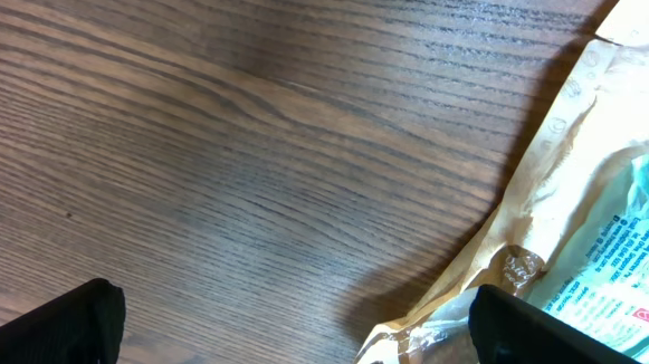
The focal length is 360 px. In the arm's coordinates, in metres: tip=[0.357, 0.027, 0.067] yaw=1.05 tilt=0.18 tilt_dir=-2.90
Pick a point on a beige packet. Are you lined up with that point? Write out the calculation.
Beige packet: pixel (590, 139)
Going straight down, the gripper lands at: (311, 196)
Gap right in the image ≈ 0.098 m
Gap up in the image ≈ 0.033 m
Image right, in the arm's axes = (cos(yaw), sin(yaw)) = (cos(1.05), sin(1.05)) = (0.498, 0.867)
Image up, in the arm's axes = (-sin(yaw), cos(yaw)) = (-0.867, 0.498)
Move = gap right × image right + gap up × image up = 0.098 × (0.498, 0.867) + 0.033 × (-0.867, 0.498) = (0.020, 0.101) m
Goal = tip + move = (0.357, 0.027) + (0.020, 0.101) = (0.377, 0.128) m
Length of the move = √(0.020² + 0.101²) = 0.103 m
Lined up (within 0.02 m)? 0.103 ≥ 0.02, so no
